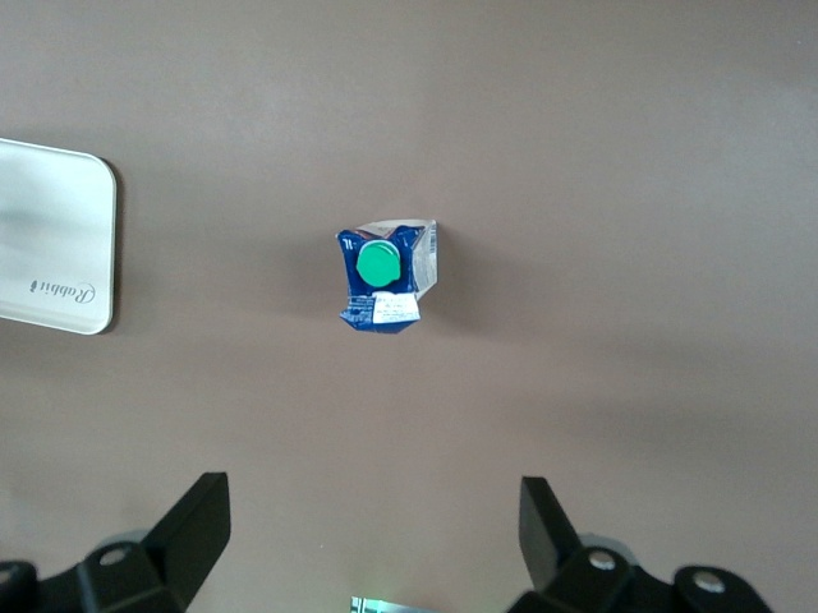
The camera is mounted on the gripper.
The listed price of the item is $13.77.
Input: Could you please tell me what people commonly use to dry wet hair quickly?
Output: People commonly use a hair dryer to dry wet hair quickly.
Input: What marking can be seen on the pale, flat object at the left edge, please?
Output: The word "Rabbit" and a logo
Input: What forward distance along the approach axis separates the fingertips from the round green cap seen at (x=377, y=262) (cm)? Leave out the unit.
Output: 20.9
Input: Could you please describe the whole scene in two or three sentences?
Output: A blue and white carton with a green cap stands on a plain greyish-beige surface, with part of a pale, rounded-corner object at the left edge. Two black gripper fingers reach in from the bottom corners. A small part of another shiny object shows at the bottom edge between them.
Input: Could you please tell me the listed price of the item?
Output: The listed price of the item is $13.77.
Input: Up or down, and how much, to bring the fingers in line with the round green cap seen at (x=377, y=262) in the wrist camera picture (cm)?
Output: 7.0 up
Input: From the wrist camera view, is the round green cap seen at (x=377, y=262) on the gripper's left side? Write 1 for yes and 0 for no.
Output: 1
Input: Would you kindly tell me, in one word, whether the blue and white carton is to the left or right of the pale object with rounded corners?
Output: Right
